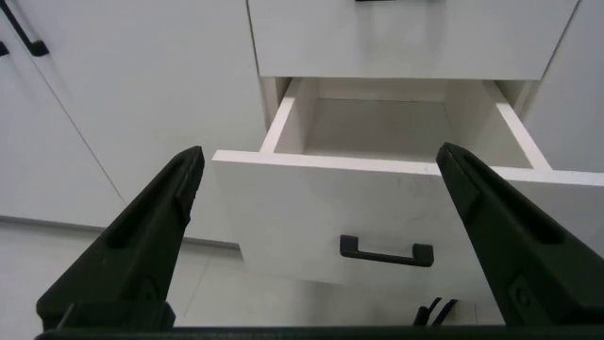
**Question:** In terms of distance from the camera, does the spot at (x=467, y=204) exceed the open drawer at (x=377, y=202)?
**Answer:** no

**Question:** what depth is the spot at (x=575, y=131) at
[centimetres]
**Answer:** 41.5 centimetres

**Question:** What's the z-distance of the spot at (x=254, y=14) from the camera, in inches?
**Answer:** 15.1 inches

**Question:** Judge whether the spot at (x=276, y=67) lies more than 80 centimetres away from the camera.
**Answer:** no

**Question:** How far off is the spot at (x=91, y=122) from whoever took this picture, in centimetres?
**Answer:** 54.3 centimetres

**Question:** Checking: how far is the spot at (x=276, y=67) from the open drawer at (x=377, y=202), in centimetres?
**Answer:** 24.2 centimetres

